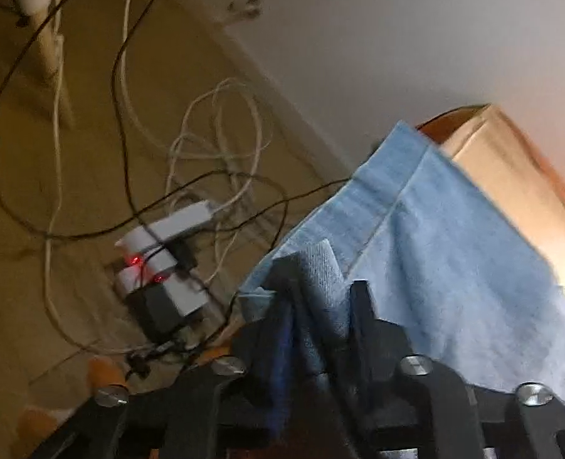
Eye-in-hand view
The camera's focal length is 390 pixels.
**Can you tell how far the spot at pixel <19, 146> is from the camera? Use a full sentence.**
Along the camera's viewing axis, the spot at pixel <19, 146> is 45.7 cm out.

**Could you figure out which of the spot at pixel <365, 98> and the spot at pixel <29, 75> is farther away? Use a full sentence.**
When the spot at pixel <365, 98> and the spot at pixel <29, 75> are compared by camera distance, the farther is the spot at pixel <365, 98>.

**If I drew a straight line from the spot at pixel <524, 368> to the spot at pixel <29, 75>, how long would it be? Use a full sentence.**
Measured point to point, the spot at pixel <524, 368> and the spot at pixel <29, 75> are 72.8 cm apart.

